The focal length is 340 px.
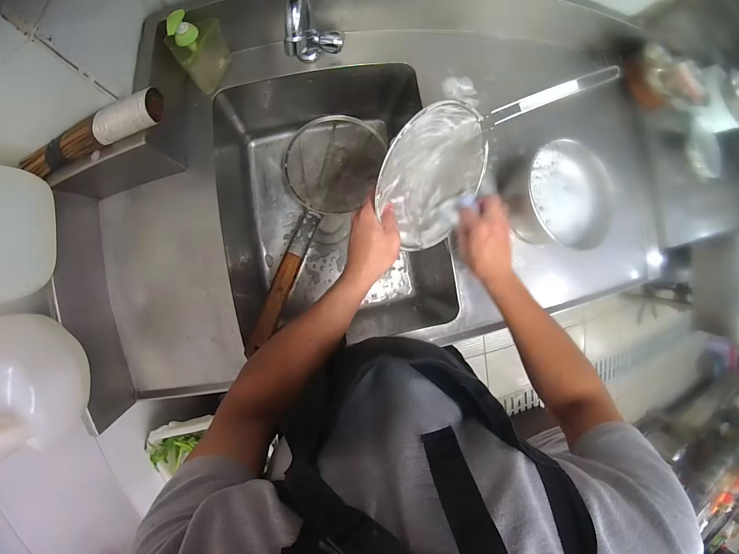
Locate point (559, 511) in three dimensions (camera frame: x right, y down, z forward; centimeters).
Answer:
(11.9, 15.6, 15.6)

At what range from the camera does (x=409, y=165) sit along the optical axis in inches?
17.63

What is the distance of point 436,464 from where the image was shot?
0.19m

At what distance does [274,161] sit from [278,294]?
0.36 metres

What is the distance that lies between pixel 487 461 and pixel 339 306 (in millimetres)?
245

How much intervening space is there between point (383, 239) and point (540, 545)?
1.155 ft

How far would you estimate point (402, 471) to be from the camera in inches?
8.01

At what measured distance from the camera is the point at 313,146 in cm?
72.4

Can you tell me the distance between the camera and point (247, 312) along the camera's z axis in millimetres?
570

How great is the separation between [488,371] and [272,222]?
119.5cm

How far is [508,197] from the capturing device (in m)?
0.52

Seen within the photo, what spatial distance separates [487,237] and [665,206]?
0.56m

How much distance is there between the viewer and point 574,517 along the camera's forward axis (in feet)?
0.48

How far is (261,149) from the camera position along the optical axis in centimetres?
73.9

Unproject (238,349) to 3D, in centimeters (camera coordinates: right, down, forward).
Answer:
(-21.2, 11.5, 50.5)

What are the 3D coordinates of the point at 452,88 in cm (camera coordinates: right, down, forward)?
(14.0, -33.8, 52.4)

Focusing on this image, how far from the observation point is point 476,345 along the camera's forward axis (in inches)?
57.68
